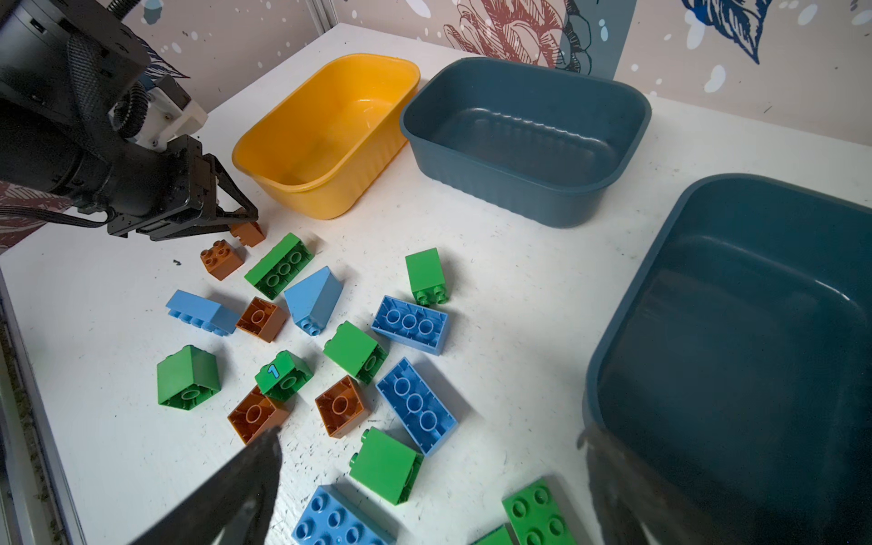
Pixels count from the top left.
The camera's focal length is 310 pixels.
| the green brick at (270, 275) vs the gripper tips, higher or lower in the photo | Higher. |
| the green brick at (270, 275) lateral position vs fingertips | 0.17m to the left. |
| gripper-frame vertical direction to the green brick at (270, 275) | Down. |
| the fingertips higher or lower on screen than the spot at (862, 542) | Higher. |
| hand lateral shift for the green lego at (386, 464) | 0.03m to the left. |
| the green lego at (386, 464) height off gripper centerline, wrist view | 0.12m down. |
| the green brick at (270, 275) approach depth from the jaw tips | 0.22m. |
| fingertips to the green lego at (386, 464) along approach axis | 0.07m. |
